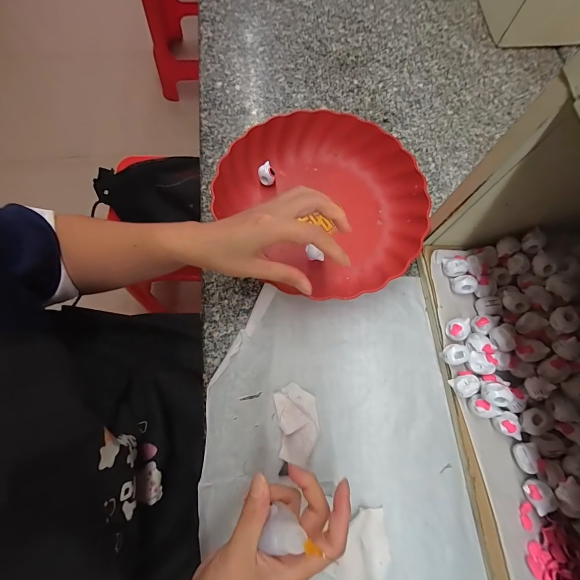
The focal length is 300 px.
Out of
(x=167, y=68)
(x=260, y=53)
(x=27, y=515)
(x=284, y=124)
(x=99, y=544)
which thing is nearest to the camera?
(x=27, y=515)

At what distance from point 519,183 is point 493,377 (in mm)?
183

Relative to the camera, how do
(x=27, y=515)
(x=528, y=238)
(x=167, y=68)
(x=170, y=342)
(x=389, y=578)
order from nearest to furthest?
(x=27, y=515)
(x=389, y=578)
(x=528, y=238)
(x=170, y=342)
(x=167, y=68)

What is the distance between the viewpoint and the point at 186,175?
0.623 metres

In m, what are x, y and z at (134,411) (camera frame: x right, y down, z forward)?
(-0.180, 0.141, 0.344)

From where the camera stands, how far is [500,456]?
0.292 metres

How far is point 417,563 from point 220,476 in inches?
7.81

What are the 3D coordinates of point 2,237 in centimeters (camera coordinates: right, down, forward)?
(-23.3, -4.2, 24.3)

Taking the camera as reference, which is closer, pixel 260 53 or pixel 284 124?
pixel 284 124

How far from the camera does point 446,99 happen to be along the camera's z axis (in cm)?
46.7

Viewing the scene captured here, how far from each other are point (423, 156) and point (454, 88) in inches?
6.24

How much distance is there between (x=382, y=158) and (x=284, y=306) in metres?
0.232

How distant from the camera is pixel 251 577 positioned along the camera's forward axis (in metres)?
0.199

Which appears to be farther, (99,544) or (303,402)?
(303,402)

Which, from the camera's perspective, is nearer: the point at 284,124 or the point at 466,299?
the point at 466,299

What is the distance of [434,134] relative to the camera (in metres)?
0.441

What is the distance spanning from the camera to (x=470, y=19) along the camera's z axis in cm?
53.5

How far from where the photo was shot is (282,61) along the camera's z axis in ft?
1.576

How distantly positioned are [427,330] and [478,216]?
0.133 m

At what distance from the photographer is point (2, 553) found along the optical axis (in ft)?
0.525

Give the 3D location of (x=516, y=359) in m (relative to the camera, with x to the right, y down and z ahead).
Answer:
(0.231, 0.071, 0.303)

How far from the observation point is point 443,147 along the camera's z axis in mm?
434

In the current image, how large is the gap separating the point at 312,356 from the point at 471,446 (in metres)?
0.177
